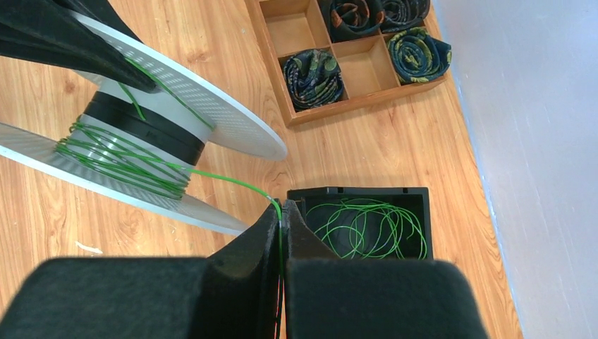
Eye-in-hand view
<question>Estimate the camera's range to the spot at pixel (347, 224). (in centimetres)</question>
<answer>44.6 centimetres</answer>
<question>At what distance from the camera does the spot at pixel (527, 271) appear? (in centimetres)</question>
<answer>46.3 centimetres</answer>
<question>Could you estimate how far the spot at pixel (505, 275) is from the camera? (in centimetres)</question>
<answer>49.8 centimetres</answer>
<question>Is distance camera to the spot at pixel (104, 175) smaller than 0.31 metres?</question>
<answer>yes</answer>
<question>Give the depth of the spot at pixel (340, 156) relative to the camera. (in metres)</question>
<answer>0.463 metres</answer>
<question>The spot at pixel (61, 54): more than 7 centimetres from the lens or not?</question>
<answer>yes</answer>
